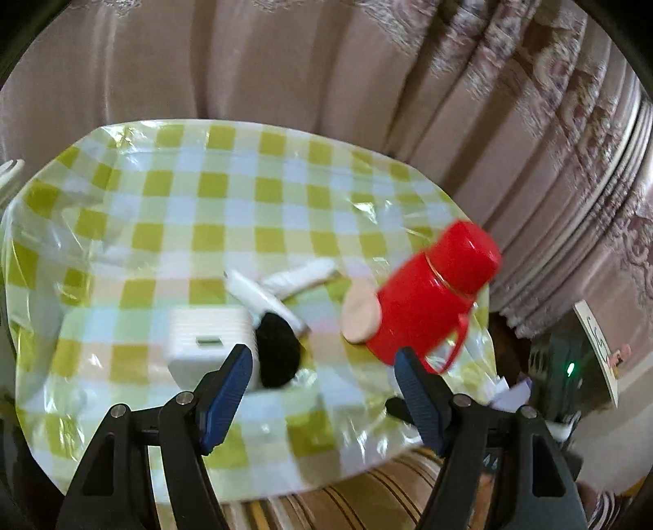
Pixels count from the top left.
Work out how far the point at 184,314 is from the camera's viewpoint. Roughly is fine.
approximately 20 centimeters
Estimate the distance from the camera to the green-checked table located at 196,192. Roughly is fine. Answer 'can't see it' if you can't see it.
approximately 41 centimeters
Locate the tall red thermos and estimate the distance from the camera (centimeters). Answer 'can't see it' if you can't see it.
433,302, 29 centimeters
